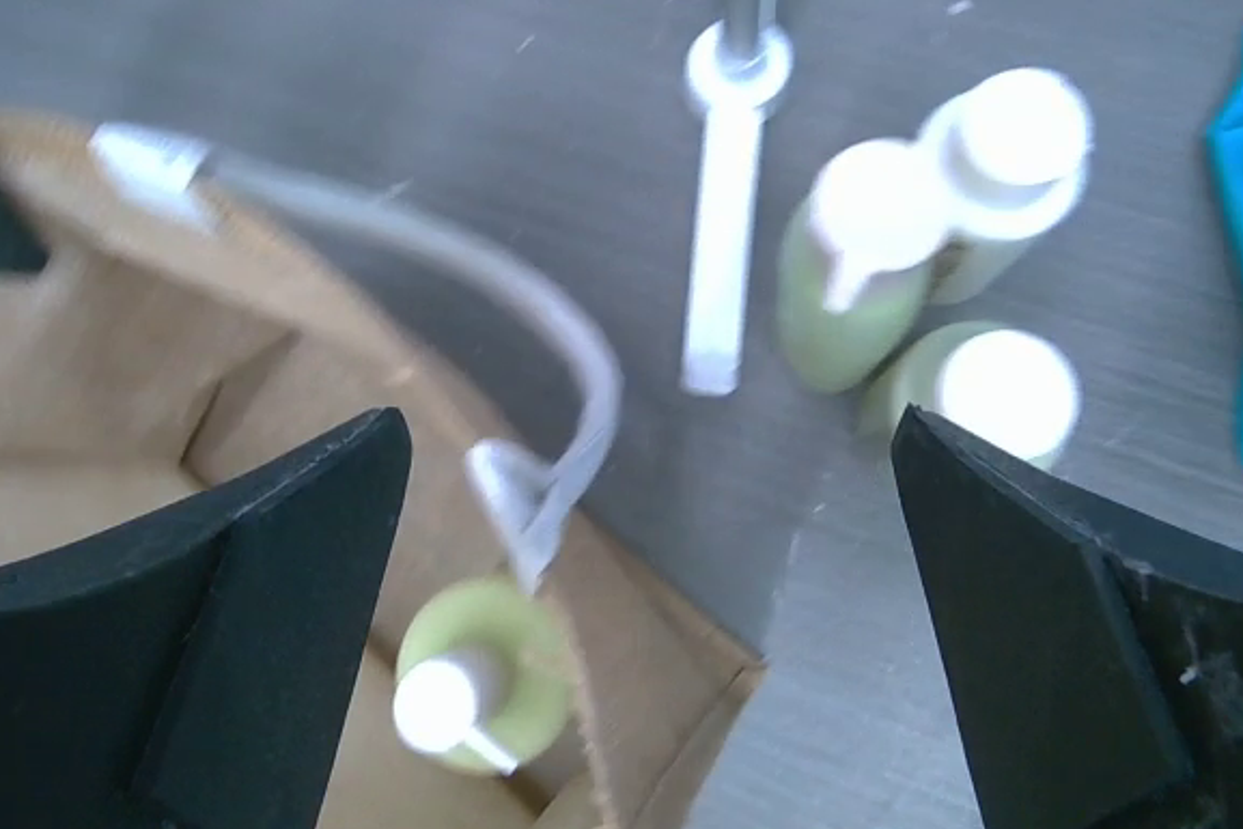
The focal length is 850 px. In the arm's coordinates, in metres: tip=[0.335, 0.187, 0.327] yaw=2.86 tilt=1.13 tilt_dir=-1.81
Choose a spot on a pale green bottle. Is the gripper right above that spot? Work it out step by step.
Pale green bottle: pixel (1004, 384)
Where the gripper would land: (707, 510)
Error right in the picture ≈ 0.110 m
Error up in the picture ≈ 0.036 m
Picture right, in the arm's axes = (cos(yaw), sin(yaw)) = (cos(2.86), sin(2.86)) = (-0.961, 0.278)
Picture up, in the arm's axes = (-sin(yaw), cos(yaw)) = (-0.278, -0.961)
Move = error right × picture right + error up × picture up = 0.110 × (-0.961, 0.278) + 0.036 × (-0.278, -0.961) = (-0.116, -0.004) m
Goal = tip + move = (0.335, 0.187) + (-0.116, -0.004) = (0.219, 0.183) m
Length of the move = √((-0.116)² + (-0.004)²) = 0.116 m
Lined up (within 0.02 m)? 0.116 ≥ 0.02, so no
